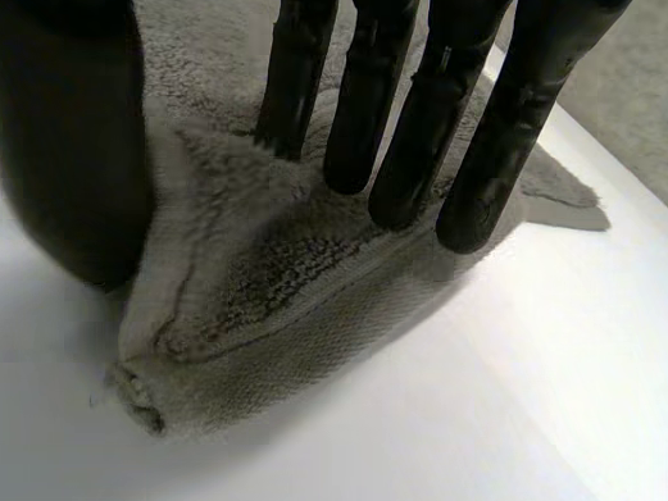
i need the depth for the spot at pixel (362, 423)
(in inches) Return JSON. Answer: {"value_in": 5.1}
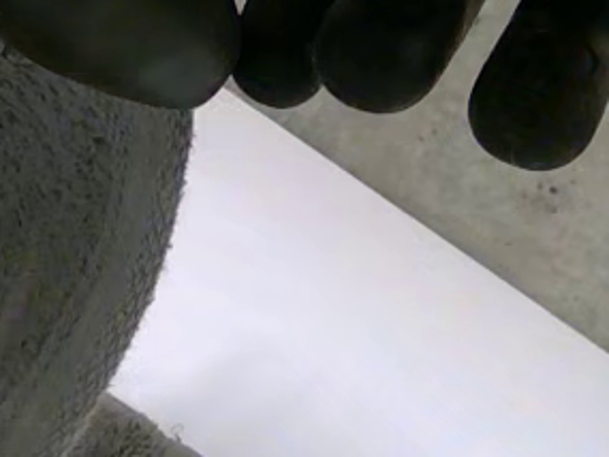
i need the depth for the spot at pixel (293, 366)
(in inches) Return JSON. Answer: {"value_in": 15.5}
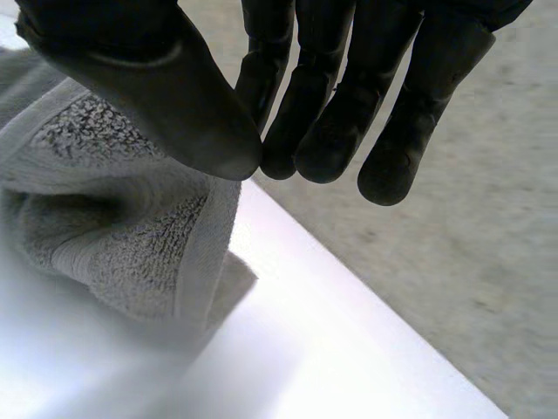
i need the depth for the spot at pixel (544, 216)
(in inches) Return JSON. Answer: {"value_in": 19.7}
